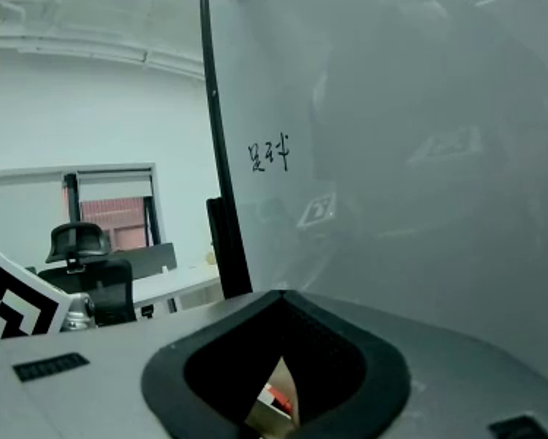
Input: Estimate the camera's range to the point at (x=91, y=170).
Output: 166.8 centimetres
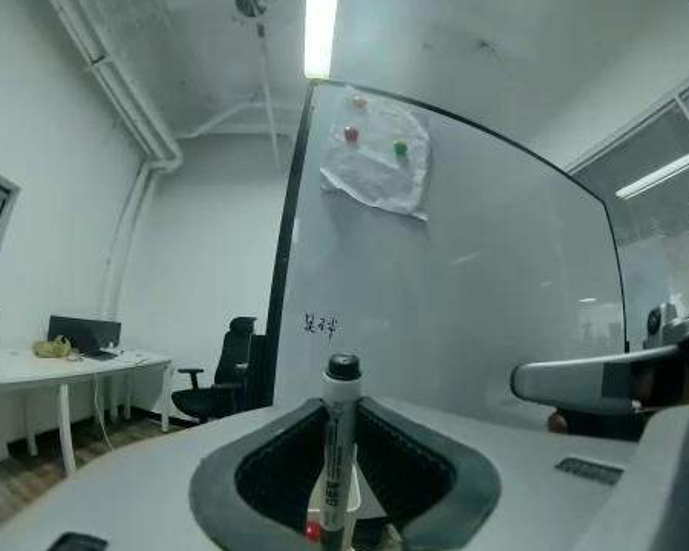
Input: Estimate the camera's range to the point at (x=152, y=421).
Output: 173.4 centimetres
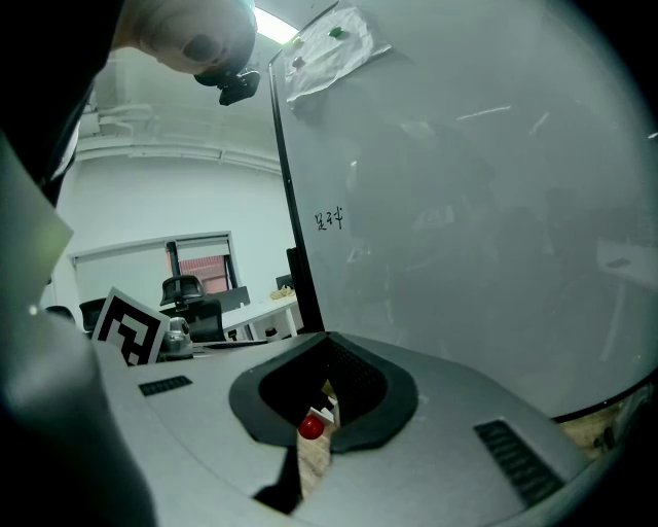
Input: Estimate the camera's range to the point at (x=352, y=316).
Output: 21.4 centimetres
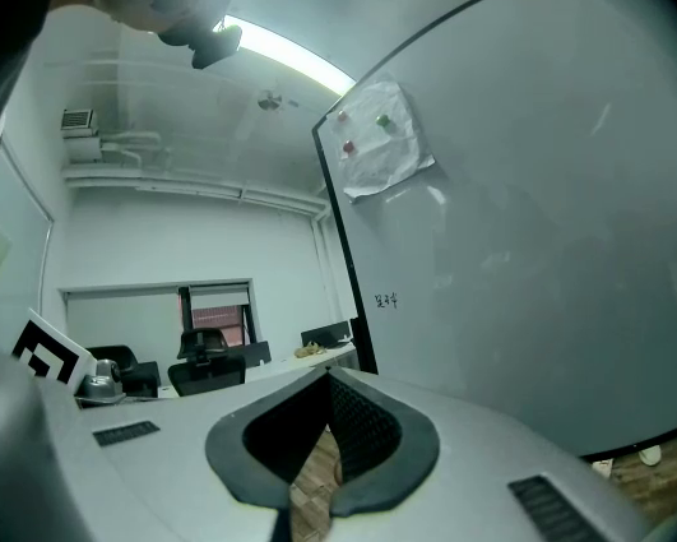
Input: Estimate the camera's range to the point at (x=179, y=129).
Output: 149.3 centimetres
